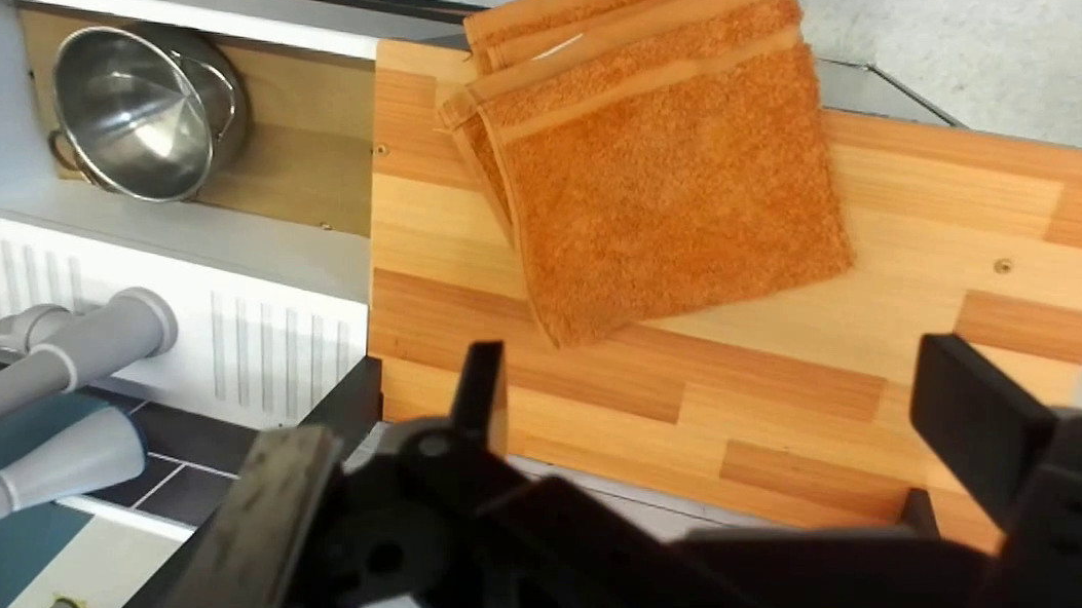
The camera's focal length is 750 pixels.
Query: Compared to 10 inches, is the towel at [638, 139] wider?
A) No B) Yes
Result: A) No
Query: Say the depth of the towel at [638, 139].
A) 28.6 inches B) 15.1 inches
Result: B) 15.1 inches
